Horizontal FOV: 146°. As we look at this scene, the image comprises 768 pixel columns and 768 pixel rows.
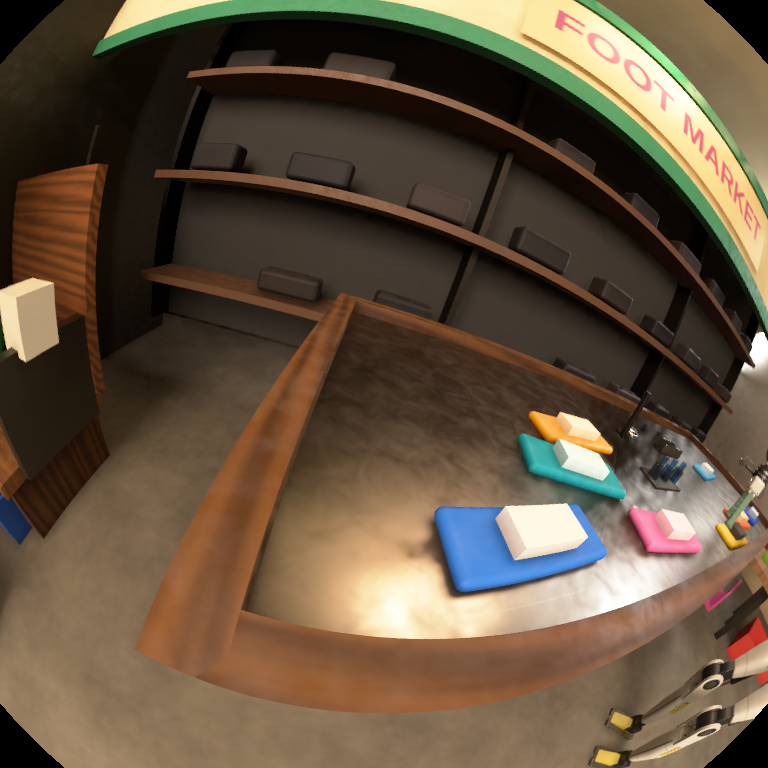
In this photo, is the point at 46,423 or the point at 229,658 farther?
the point at 46,423

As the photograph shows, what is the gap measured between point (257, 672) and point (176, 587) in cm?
7.9

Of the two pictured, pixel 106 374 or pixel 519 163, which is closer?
pixel 519 163

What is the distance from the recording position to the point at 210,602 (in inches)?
5.55

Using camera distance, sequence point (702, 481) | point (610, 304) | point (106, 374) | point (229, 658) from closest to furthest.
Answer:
point (229, 658), point (702, 481), point (610, 304), point (106, 374)

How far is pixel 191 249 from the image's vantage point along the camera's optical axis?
123.9 centimetres

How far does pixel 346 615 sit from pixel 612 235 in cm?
189.6

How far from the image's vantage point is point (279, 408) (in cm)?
35.6

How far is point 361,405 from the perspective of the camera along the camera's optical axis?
49.8 cm

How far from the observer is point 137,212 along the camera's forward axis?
4.294 ft

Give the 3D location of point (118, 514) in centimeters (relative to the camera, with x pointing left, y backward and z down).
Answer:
(103.6, -77.0, 50.9)

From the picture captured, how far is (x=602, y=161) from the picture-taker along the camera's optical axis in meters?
0.979

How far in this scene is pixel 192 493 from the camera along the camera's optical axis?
3.366 feet

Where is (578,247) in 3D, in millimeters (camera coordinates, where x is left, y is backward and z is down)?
(-1011, -1225, -709)

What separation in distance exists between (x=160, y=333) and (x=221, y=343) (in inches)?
22.58

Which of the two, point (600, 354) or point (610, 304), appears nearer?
point (610, 304)

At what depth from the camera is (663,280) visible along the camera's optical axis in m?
1.247

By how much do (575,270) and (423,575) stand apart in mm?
1617

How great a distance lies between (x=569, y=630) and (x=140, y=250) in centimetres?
262.6

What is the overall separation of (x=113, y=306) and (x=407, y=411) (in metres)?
2.179

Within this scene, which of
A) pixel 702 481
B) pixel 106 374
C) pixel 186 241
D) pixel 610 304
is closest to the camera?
pixel 702 481

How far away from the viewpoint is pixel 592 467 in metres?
0.461

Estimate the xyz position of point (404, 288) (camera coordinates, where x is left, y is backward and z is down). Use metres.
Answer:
(-0.096, -1.366, -0.449)
